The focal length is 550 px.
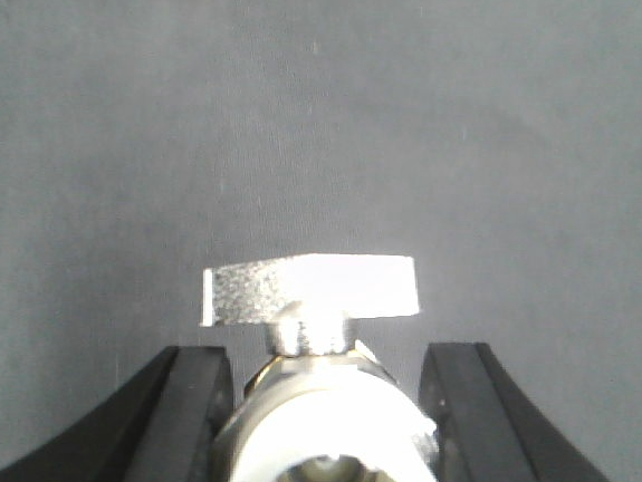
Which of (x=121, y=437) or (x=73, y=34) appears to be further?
(x=73, y=34)

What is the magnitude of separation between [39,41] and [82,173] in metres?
0.170

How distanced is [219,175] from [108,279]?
0.428ft

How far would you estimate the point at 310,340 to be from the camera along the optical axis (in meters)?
0.110

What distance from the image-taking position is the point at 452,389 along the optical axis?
3.80 inches

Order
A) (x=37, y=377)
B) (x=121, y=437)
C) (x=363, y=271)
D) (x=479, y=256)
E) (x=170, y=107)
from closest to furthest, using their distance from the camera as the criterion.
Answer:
(x=121, y=437) < (x=363, y=271) < (x=37, y=377) < (x=479, y=256) < (x=170, y=107)

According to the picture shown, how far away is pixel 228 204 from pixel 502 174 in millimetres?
253

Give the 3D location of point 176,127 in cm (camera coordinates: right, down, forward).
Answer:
(-13.7, -10.8, 52.0)

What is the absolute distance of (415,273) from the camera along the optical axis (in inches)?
18.60

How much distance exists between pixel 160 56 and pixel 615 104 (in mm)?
456

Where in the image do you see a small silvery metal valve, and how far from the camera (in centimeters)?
[329,437], 9.0 centimeters

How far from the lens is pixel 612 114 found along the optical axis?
541mm

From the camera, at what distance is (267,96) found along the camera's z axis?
539 mm

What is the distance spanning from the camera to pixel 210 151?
1.676 ft

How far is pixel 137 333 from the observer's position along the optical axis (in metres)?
0.440

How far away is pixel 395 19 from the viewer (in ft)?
1.919

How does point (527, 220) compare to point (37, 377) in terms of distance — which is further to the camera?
point (527, 220)

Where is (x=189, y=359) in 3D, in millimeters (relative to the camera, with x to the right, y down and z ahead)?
(-25, 23, 106)
